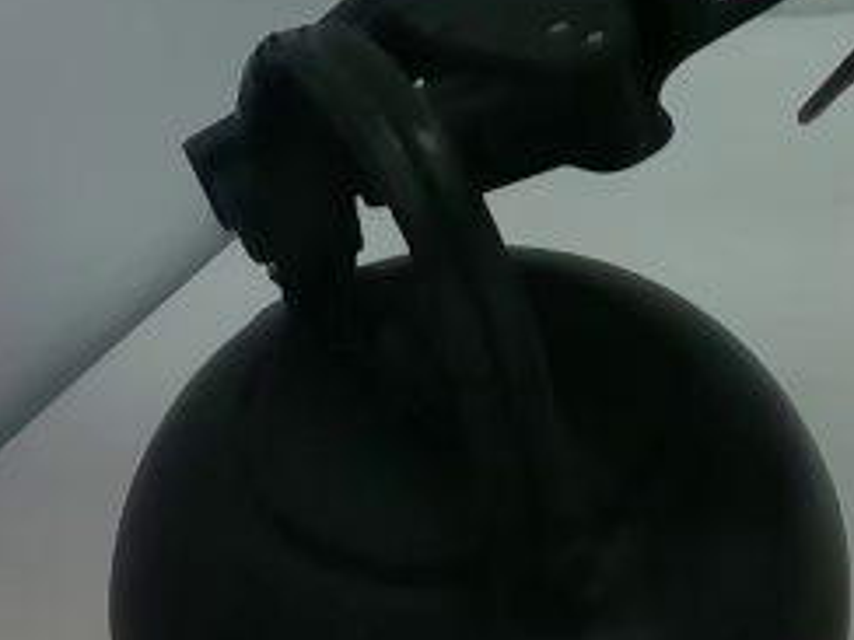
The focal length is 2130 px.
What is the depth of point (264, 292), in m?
0.730
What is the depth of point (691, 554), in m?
0.354
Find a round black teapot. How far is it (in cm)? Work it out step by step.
Position in the image: (484, 543)
Opposite edges: (162, 431), (846, 623)
Span in pixels = √((846 - 162)² + (623 - 431)²) = 710 px
True span ≈ 12.6 cm
Distance from the camera = focal length · true span / span in pixels = 2130 · 12.6 / 710 = 37.8 cm
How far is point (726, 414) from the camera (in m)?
0.371
